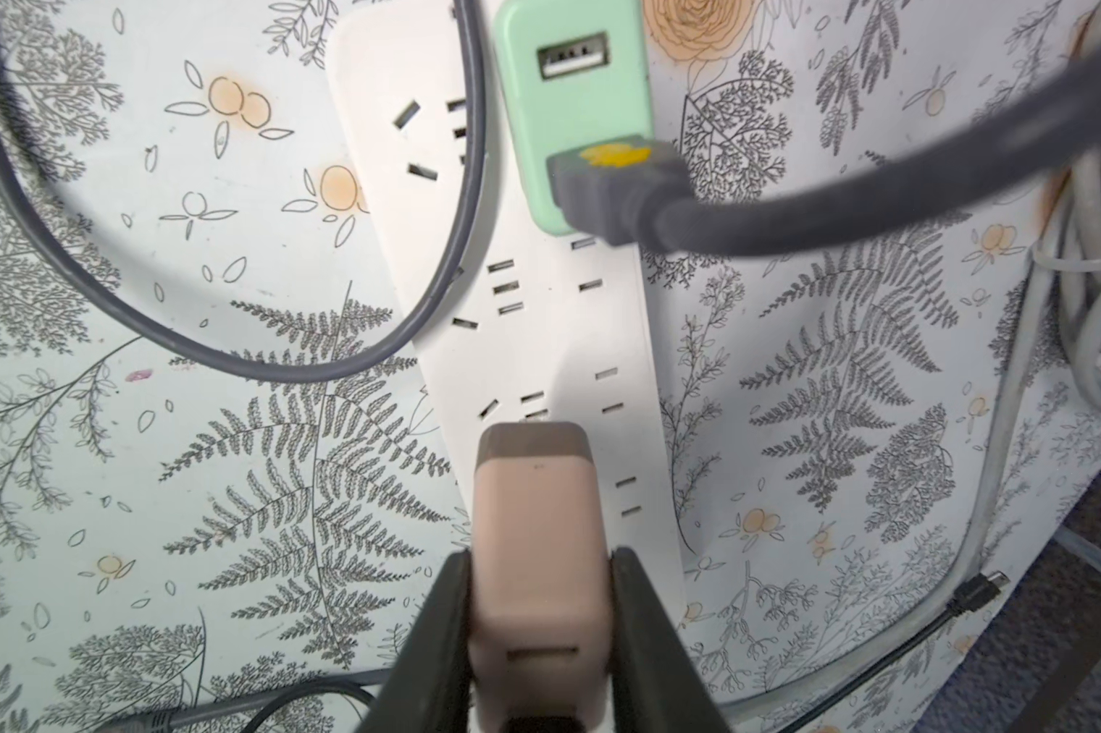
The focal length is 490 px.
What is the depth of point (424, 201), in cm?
13.6
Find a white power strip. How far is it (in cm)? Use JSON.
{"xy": [535, 342], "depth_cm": 15.5}
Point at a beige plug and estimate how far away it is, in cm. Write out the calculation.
Pixel: (539, 556)
Edge pixels: (471, 577), (609, 577)
Size in pixels = 609 - 471 = 138 px
Physical size ≈ 2.2 cm
Depth = focal length · physical size / size in pixels = 490 · 2.2 / 138 = 7.8 cm
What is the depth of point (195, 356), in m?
0.153
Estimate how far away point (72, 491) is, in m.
0.170
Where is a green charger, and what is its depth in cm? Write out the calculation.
Pixel: (568, 29)
Edge pixels: (507, 115), (648, 93)
Size in pixels = √((648 - 507)² + (115 - 93)²) = 143 px
Physical size ≈ 2.6 cm
Depth = focal length · physical size / size in pixels = 490 · 2.6 / 143 = 8.9 cm
